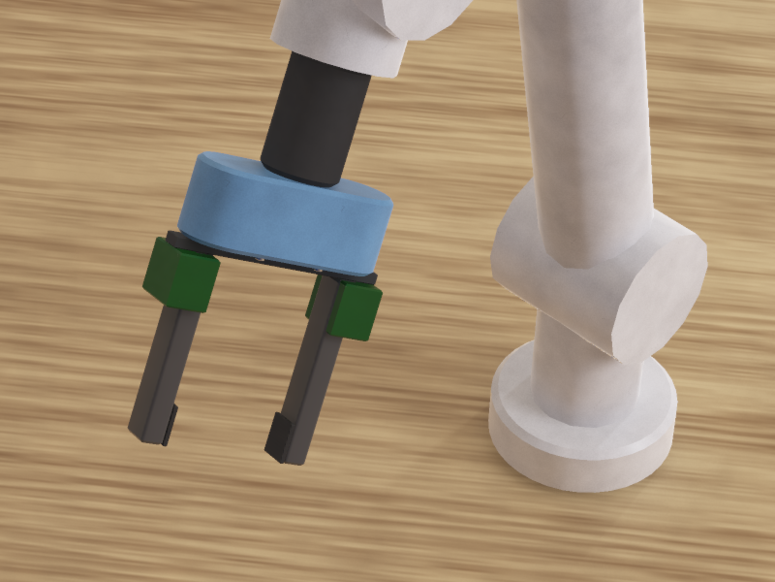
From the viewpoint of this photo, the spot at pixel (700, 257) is 1.7 metres away.
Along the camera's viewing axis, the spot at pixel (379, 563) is 1.8 metres out.
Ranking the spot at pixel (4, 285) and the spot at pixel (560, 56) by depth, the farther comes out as the spot at pixel (4, 285).
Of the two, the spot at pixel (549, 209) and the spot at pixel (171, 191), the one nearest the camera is the spot at pixel (549, 209).
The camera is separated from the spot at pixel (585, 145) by 1.6 metres.
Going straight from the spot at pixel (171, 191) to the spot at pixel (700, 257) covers 0.4 metres.
